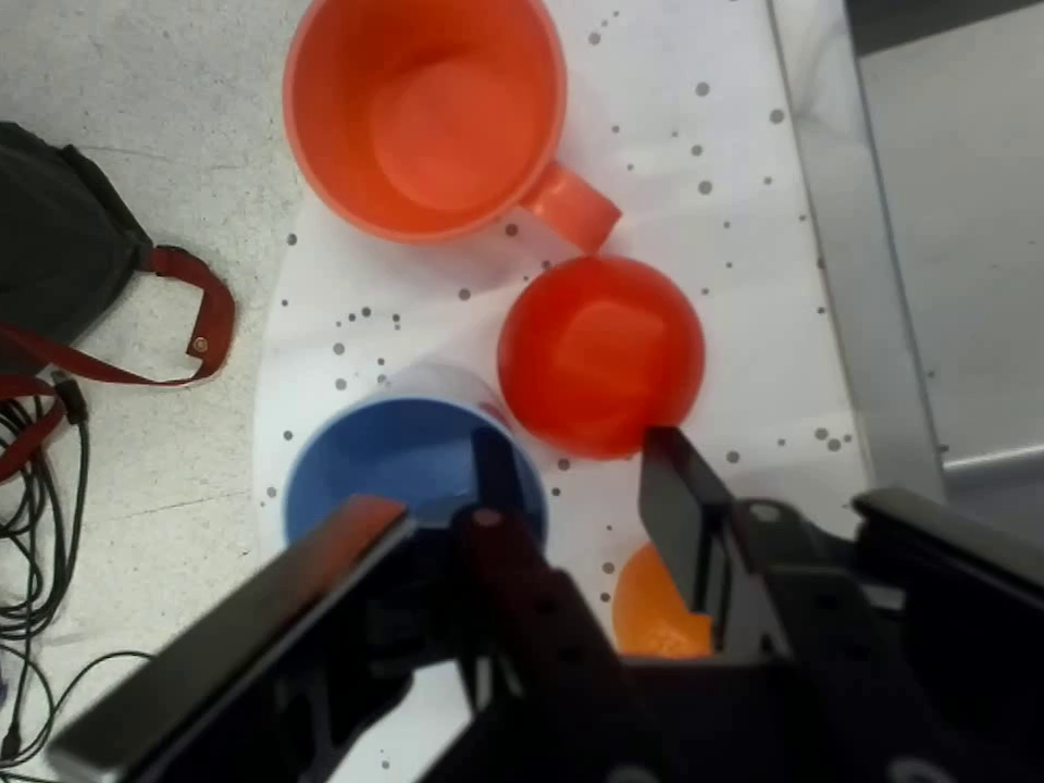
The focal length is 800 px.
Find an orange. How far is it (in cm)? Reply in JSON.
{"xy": [648, 609], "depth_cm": 17.7}
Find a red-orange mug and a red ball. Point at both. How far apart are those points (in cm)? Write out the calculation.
Red-orange mug: at (444, 121), depth ≈ 19.4 cm
Red ball: at (600, 353), depth ≈ 16.6 cm
Offset across the image ≈ 6.7 cm
Depth offset = 19.4 − 16.6 = 2.8 cm
Straight-line distance = √(offset across the image² + depth offset²) = √(6.7² + 2.8²) = 7.3 cm
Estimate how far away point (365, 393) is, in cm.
21.3
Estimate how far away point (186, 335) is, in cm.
81.5
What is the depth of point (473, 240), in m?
0.201
